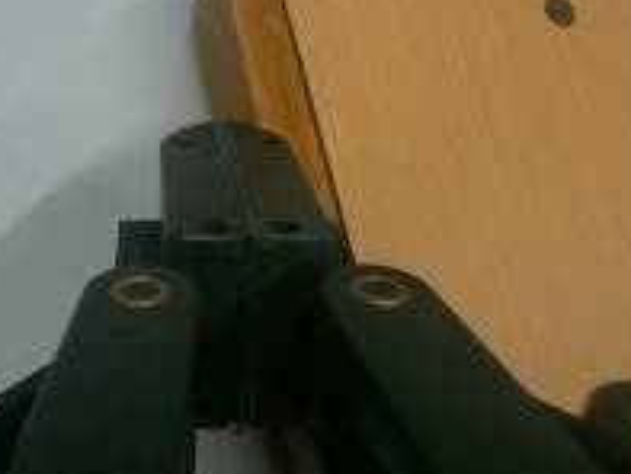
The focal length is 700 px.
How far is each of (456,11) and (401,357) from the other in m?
0.078

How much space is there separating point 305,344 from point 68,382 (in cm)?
3.2

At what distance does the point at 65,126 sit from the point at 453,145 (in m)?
0.064

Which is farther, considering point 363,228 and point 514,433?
point 363,228

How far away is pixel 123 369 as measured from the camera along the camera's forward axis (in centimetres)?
6.1

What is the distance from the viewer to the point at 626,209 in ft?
0.421

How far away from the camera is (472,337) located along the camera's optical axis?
0.235 ft

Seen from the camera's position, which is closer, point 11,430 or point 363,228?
point 11,430

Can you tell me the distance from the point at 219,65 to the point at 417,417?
0.256ft

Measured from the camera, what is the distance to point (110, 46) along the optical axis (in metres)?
0.120

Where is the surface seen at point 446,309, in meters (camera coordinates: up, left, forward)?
(-0.007, -0.013, 0.076)

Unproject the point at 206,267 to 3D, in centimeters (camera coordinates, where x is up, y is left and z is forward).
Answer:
(-0.3, 1.3, 7.9)

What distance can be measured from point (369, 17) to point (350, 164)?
0.088 feet

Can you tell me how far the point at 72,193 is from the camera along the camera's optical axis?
111mm

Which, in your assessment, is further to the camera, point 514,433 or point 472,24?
point 472,24

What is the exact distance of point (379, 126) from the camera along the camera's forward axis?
0.376ft

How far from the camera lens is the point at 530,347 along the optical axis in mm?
113

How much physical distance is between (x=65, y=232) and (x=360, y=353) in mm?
61

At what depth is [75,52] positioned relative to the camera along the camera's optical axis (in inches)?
4.61

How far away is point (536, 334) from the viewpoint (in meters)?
0.115

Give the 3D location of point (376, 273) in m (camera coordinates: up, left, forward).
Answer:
(-0.004, -0.006, 0.081)
